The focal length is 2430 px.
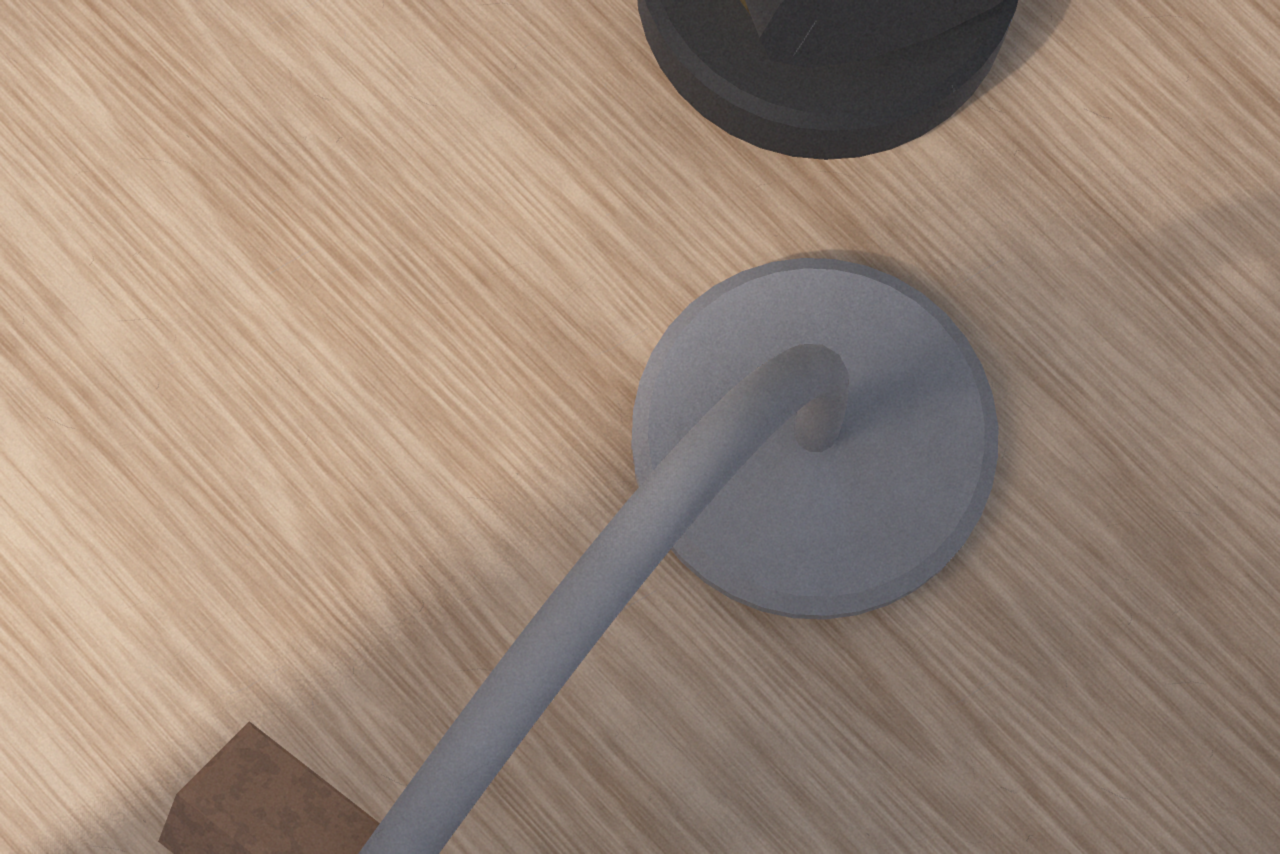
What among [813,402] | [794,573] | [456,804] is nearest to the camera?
[456,804]

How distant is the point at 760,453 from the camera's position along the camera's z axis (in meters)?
0.75

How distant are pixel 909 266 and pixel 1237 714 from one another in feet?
0.57

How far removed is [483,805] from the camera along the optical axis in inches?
29.14

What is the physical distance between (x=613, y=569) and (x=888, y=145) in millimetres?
304

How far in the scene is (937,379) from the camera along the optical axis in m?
0.75

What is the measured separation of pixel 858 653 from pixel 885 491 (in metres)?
0.05

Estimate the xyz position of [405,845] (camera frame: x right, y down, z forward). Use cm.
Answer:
(-4.9, 8.7, 50.8)

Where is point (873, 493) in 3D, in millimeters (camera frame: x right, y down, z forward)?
(71, 20, 744)

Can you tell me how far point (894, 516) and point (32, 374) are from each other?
0.28 metres

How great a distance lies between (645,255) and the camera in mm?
780

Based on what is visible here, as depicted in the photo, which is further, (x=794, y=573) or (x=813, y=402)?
(x=794, y=573)

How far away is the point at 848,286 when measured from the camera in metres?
0.76

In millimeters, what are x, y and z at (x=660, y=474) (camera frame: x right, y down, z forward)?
(4, 10, 527)

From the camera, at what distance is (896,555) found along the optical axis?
0.74 m

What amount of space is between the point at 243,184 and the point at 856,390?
0.685ft

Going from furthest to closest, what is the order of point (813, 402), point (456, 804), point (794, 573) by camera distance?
point (794, 573) > point (813, 402) > point (456, 804)

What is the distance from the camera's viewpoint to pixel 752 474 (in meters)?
0.75

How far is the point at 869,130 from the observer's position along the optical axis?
0.76 m

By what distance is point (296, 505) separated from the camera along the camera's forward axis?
2.497 feet

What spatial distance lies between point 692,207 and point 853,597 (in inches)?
5.48

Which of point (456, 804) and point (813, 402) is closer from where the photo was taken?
point (456, 804)
